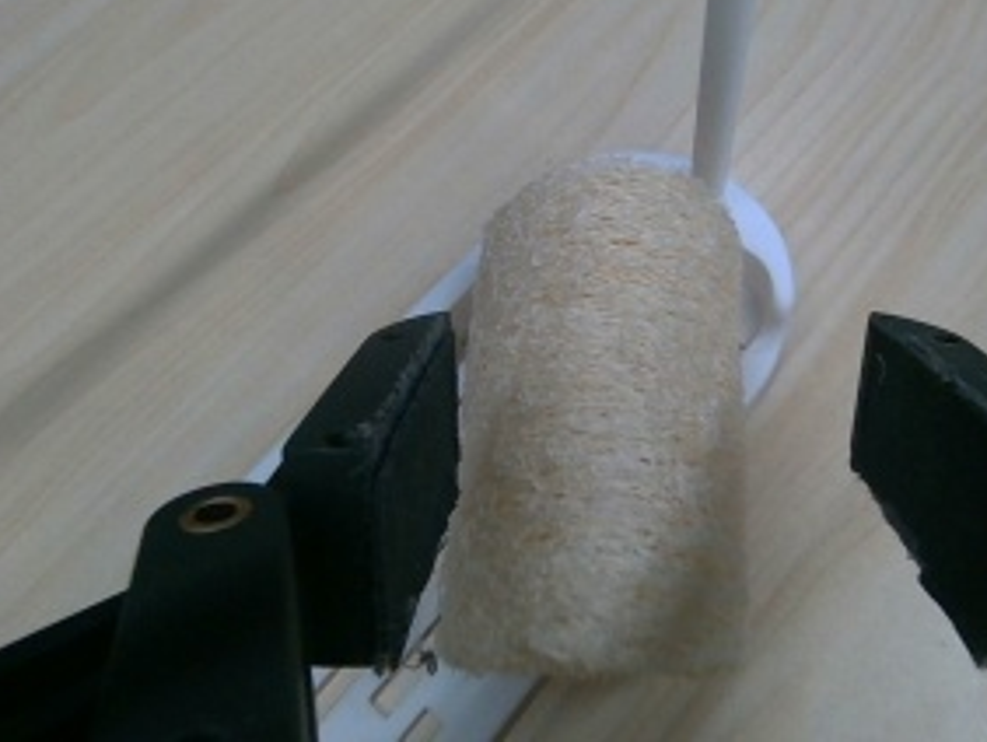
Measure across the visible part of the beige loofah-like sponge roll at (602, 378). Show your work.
Actual size: about 7.9 cm
Endpoints: (583, 677), (617, 164)
Apparent size = sqrt((617 - 583)^2 + (677 - 164)^2) = 514 px
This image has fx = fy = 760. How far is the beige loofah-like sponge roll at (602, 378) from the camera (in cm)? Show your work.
Distance = focal length * actual size / apparent size = 760 * 7.9 / 514 = 11.7 cm
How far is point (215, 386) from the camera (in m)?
0.17
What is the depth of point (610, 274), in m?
0.12
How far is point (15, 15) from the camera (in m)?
0.22
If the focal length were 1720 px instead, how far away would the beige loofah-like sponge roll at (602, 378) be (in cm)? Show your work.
Distance = focal length * actual size / apparent size = 1720 * 7.9 / 514 = 26.4 cm
